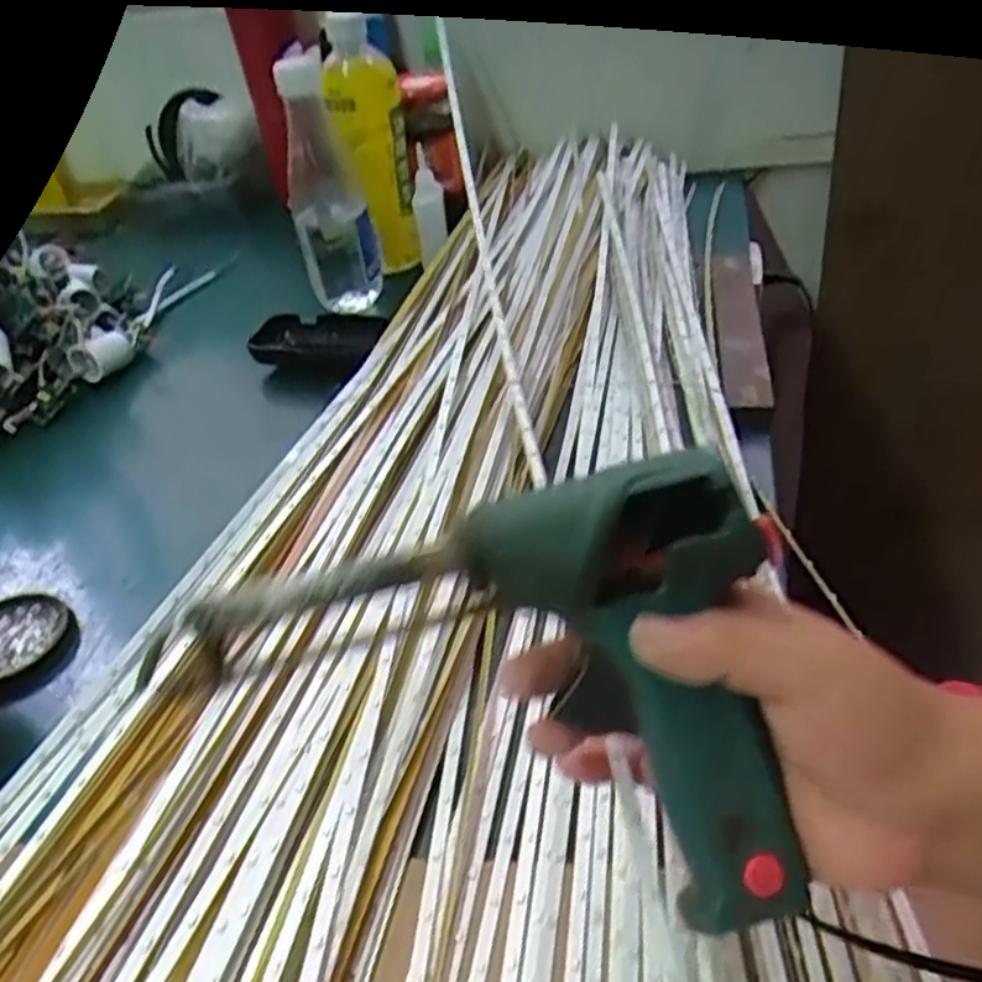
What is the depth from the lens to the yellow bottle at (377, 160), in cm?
71.0
